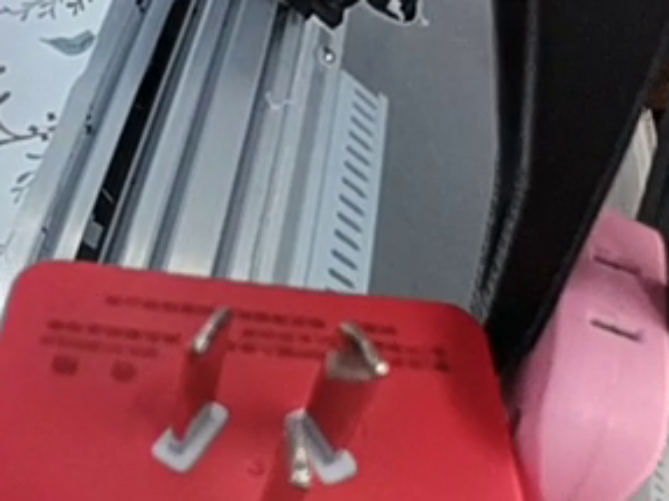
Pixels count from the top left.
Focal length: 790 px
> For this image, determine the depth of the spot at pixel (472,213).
0.49 m.
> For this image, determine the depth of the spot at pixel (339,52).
0.44 m.
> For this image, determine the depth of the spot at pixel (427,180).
0.47 m.
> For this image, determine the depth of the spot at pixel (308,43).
0.43 m.
